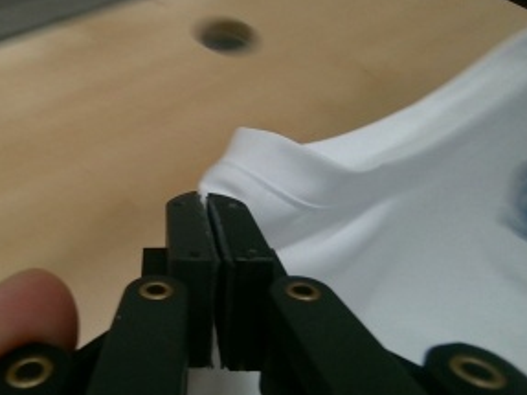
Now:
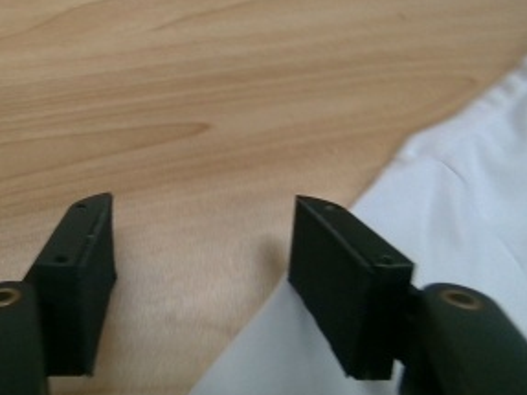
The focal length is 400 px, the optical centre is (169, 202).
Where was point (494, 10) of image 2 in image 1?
[144, 147]
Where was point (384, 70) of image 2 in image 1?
[77, 212]
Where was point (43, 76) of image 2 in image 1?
out of view
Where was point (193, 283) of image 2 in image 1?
out of view
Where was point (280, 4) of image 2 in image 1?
[7, 184]
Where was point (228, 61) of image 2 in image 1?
out of view
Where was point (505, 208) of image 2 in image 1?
hidden
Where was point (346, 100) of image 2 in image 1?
[54, 241]
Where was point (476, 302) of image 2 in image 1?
on the gripper
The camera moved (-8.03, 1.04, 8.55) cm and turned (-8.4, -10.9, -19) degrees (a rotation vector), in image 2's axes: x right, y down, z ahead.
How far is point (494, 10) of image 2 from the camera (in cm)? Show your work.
In image 1: (144, 147)
Lens distortion: small
Corrected for the turn = (144, 147) rotated by (8.4, 10.9, 19) degrees = (250, 93)
Parallax in x = 250 - 494 = -244 px
Pixels from centre = 250 - 169 = 81 px
Depth = (focal length · move right - pixels from centre · move ahead) / parallax = (400 · (-8.03) - 81 · 8.55) / (-244) = (-3212 - 692.55) / (-244) = -3904.55 / (-244) = 16.0 cm
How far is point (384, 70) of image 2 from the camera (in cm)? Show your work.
In image 1: (77, 212)
Lens distortion: small
Corrected for the turn = (77, 212) rotated by (8.4, 10.9, 19) degrees = (164, 137)
Parallax in x = 164 - 384 = -220 px
Pixels from centre = 164 - 169 = -5 px
Depth = (focal length · move right - pixels from centre · move ahead) / parallax = (400 · (-8.03) - (-5) · 8.55) / (-220) = (-3212 - (-42.75)) / (-220) = -3169.25 / (-220) = 14.4 cm
